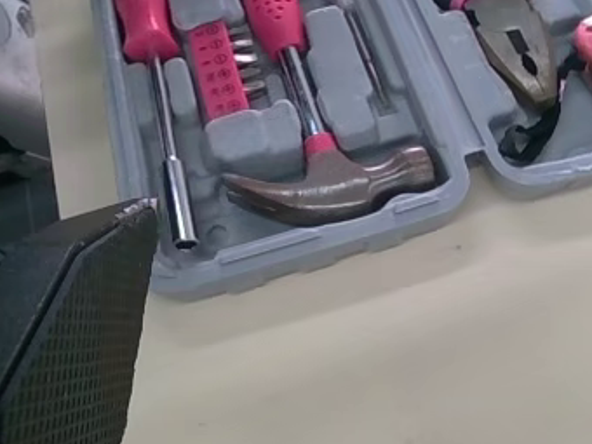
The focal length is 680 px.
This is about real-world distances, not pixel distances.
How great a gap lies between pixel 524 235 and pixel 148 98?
152 mm

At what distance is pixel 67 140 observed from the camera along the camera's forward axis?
0.282 metres

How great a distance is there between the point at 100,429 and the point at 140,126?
0.643 feet

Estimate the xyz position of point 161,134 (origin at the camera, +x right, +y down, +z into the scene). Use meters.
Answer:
(-0.051, -0.034, 0.263)

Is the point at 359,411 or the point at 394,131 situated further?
the point at 394,131

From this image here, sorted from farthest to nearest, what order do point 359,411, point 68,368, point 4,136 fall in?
1. point 4,136
2. point 359,411
3. point 68,368

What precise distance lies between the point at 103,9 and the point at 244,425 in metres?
0.176

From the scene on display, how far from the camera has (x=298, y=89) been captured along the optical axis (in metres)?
0.263

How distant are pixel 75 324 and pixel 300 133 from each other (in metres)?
0.189

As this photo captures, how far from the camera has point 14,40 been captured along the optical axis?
1.416ft

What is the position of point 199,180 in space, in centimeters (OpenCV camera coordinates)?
(-3.5, -1.6, 25.7)

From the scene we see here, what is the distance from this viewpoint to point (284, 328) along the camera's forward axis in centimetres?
24.1

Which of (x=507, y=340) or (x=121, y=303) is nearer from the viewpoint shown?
(x=121, y=303)

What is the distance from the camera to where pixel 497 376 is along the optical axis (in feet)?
0.746

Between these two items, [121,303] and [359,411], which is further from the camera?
[359,411]

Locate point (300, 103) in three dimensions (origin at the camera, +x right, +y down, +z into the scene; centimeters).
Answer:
(0.2, -4.6, 26.1)

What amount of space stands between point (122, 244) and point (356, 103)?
181mm

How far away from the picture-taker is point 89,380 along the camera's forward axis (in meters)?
0.078

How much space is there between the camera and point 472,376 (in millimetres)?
228

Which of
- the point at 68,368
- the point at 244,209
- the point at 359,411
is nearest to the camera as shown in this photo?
the point at 68,368

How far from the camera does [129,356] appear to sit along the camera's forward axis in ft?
0.300

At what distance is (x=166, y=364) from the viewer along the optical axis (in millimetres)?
240
